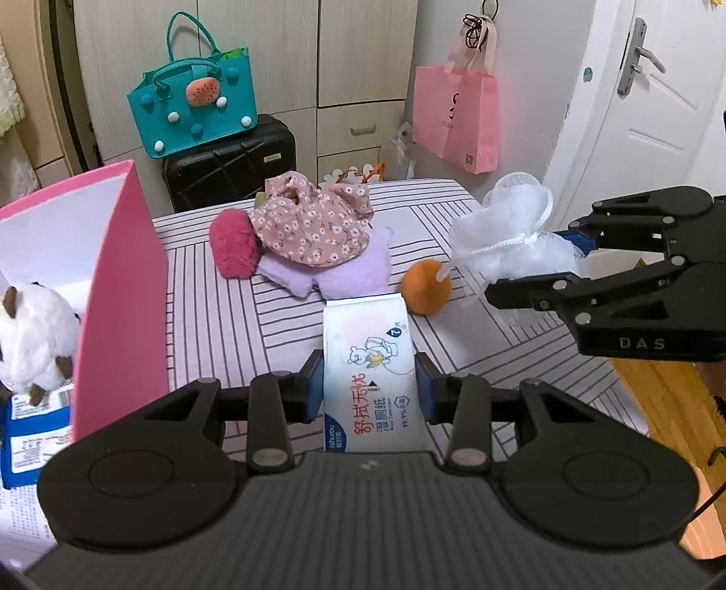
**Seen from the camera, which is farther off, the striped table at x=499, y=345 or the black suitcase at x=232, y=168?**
black suitcase

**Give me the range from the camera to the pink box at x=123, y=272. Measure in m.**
0.163

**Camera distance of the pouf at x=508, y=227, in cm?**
17.0

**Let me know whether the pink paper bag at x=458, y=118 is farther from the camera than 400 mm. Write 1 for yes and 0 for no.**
1

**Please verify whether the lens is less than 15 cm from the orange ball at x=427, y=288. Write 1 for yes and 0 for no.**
0

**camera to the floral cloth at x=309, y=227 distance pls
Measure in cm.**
23.9

